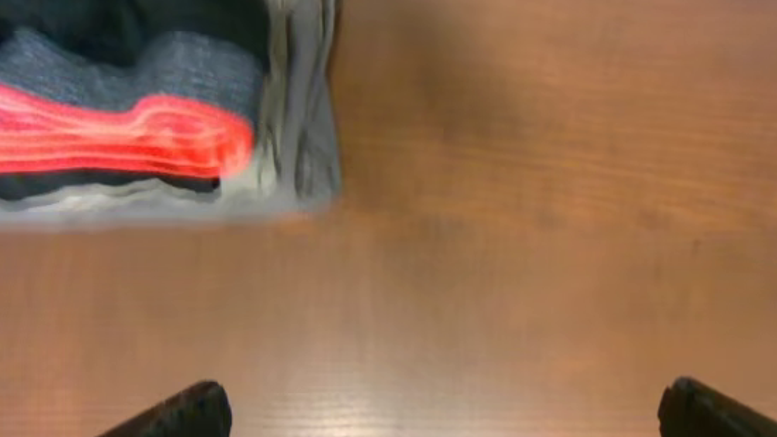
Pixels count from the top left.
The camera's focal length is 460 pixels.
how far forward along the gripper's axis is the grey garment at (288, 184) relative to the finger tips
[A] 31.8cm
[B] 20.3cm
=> B
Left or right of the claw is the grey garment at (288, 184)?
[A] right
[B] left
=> B
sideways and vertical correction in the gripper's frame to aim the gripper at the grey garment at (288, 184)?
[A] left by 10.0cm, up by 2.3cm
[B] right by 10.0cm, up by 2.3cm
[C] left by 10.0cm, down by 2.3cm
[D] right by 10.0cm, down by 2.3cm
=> C
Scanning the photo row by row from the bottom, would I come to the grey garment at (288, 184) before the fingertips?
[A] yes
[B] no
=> B
